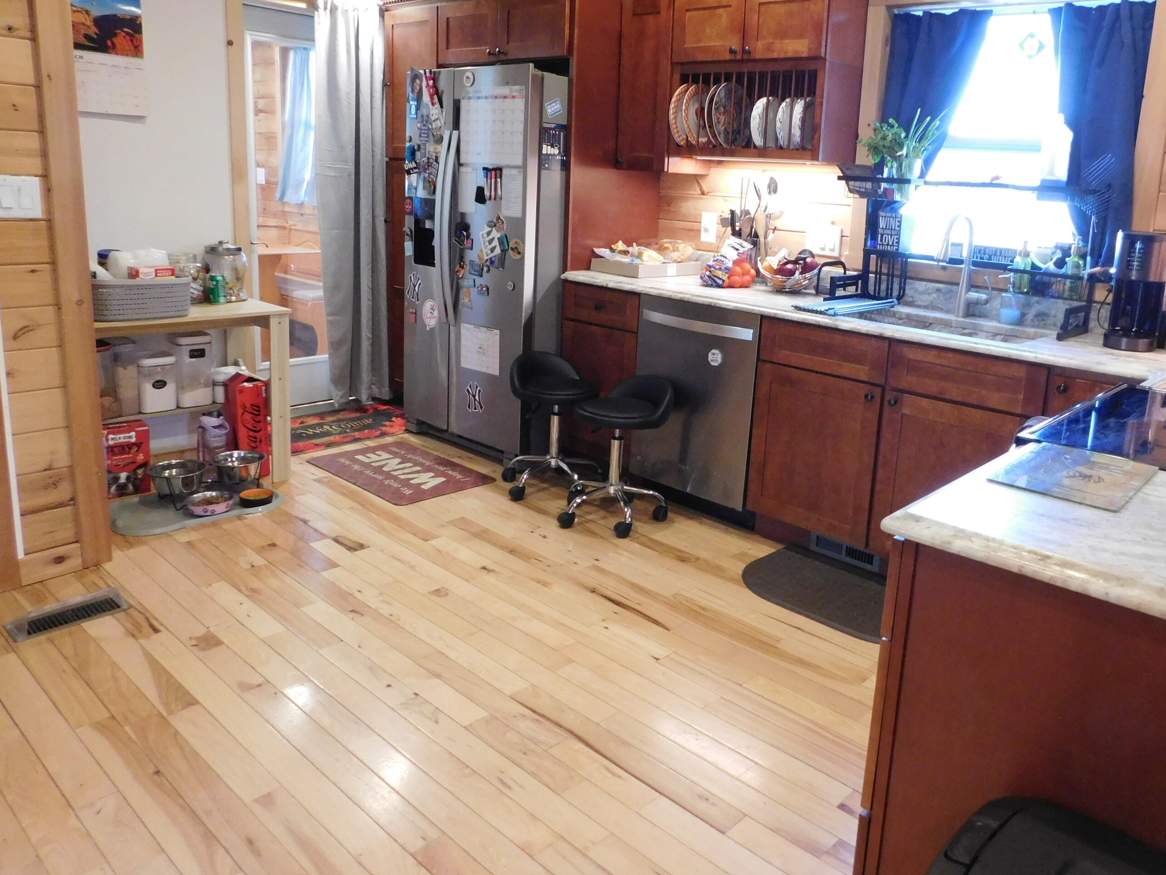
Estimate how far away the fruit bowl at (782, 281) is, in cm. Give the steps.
Opposite edges: (757, 266), (819, 271)
Physical size ~ 25.8 cm
Apparent size = sqrt((819 - 757)**2 + (271 - 266)**2) = 62 px
Focal length ~ 910 px
Depth = focal length * physical size / apparent size = 910 * 25.8 / 62 = 378.7 cm
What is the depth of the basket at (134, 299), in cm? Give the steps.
Opposite edges: (92, 300), (190, 299)
Physical size ~ 36.6 cm
Apparent size = sqrt((190 - 92)**2 + (300 - 299)**2) = 98 px
Depth = focal length * physical size / apparent size = 910 * 36.6 / 98 = 339.9 cm
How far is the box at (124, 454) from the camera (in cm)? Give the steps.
Opposite edges: (124, 422), (131, 494)
Physical size ~ 28.6 cm
Apparent size = sqrt((131 - 124)**2 + (494 - 422)**2) = 72 px
Depth = focal length * physical size / apparent size = 910 * 28.6 / 72 = 361.5 cm
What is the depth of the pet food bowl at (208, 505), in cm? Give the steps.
Opposite edges: (183, 505), (233, 500)
Physical size ~ 18.8 cm
Apparent size = sqrt((233 - 183)**2 + (505 - 500)**2) = 50 px
Depth = focal length * physical size / apparent size = 910 * 18.8 / 50 = 342.2 cm
